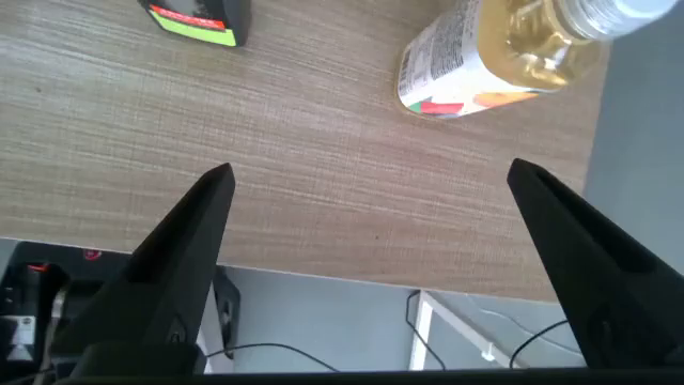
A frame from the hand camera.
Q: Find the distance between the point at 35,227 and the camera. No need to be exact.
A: 248mm
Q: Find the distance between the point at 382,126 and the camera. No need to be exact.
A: 303mm
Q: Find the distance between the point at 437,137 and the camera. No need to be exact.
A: 317mm
